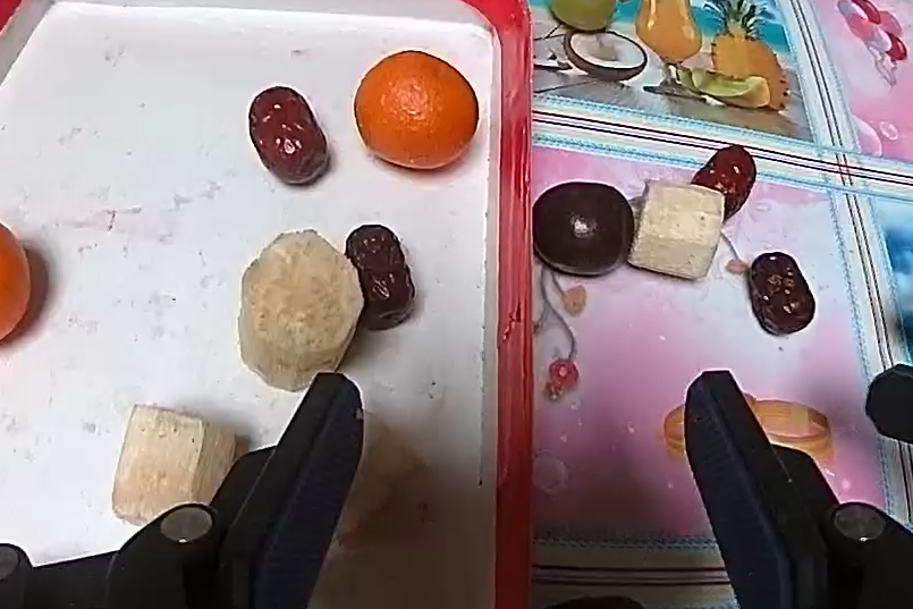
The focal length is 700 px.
To move the red date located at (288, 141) away from the middle of the image, do I slide it left or right?
Answer: left
To get the red date centred in the shot as soon as possible, should the camera turn left or right?
Answer: left
